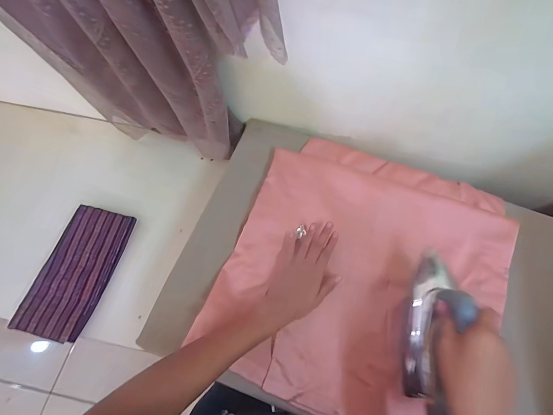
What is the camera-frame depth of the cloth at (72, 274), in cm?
63.7
